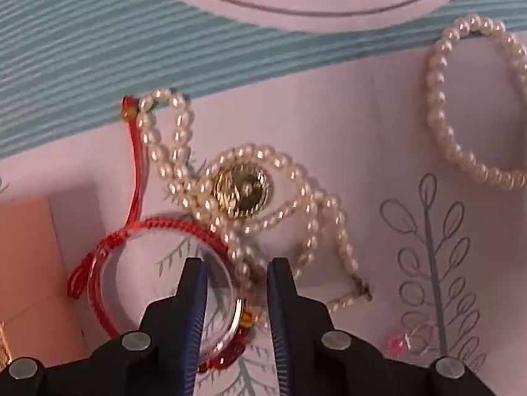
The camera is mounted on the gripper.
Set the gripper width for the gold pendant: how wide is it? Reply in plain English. Maybe 2.0 centimetres.
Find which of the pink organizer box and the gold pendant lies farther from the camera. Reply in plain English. The gold pendant lies farther out.
